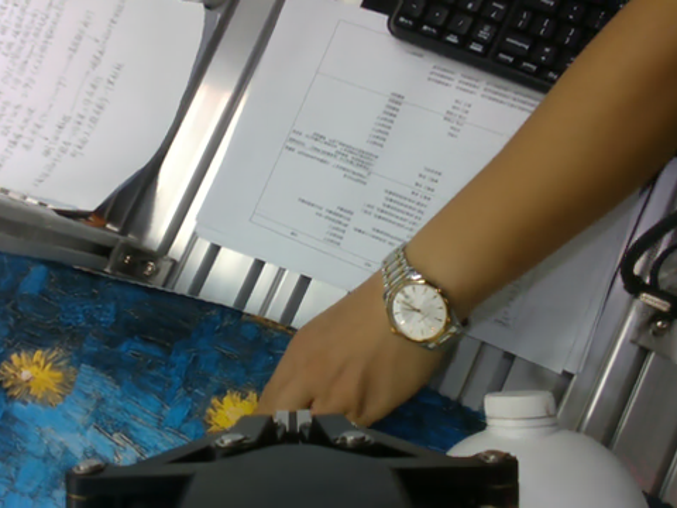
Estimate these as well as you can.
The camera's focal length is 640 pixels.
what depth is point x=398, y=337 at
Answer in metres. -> Maybe 0.399 metres.
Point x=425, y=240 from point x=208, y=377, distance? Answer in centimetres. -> About 20.8 centimetres.
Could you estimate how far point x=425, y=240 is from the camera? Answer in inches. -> 15.9 inches, roughly.
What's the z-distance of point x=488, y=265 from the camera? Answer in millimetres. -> 385 millimetres from the camera.
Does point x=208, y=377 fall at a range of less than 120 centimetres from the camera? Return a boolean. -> True
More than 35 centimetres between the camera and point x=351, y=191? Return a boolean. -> True
